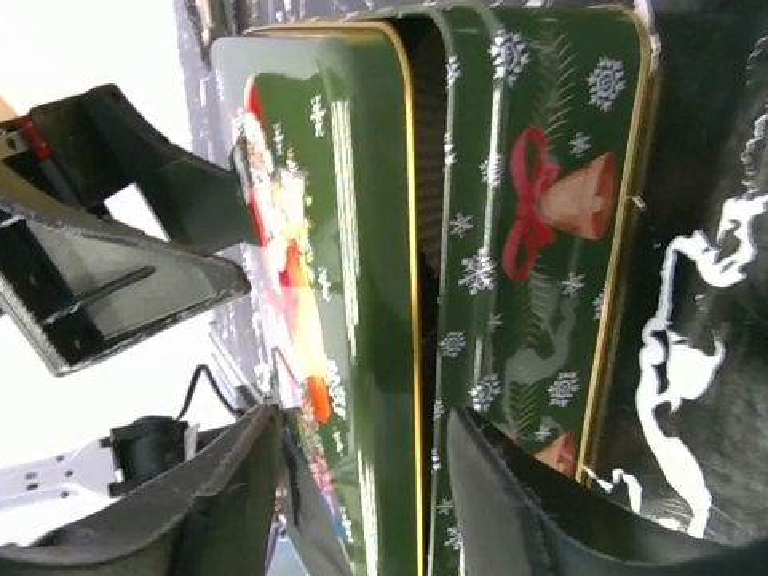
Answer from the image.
<question>hand lined up w/ the lid located at [332, 267] to within 0.4 inches? Return a boolean.</question>
<answer>False</answer>
<question>i need the depth for the lid located at [332, 267]</question>
<answer>The image puts the lid located at [332, 267] at a depth of 6 inches.</answer>
